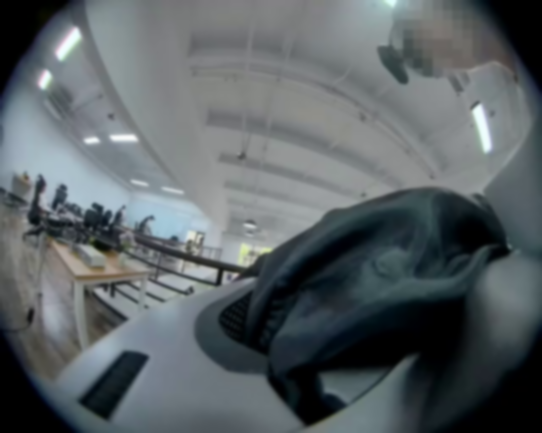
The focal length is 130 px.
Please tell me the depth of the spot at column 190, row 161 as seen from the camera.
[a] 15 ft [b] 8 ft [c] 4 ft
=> [b]
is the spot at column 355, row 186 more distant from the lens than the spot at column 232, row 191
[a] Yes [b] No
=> [b]
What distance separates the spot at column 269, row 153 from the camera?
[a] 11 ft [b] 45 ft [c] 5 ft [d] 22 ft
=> [a]
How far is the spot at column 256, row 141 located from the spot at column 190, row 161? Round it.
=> 5 ft.
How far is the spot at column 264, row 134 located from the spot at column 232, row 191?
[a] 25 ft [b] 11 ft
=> [b]
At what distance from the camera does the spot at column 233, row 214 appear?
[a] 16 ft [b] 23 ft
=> [b]
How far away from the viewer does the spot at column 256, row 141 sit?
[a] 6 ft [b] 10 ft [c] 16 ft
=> [b]
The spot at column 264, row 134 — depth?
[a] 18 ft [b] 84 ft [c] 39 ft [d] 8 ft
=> [d]
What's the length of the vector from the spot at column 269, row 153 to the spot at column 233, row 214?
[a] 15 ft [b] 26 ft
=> [a]
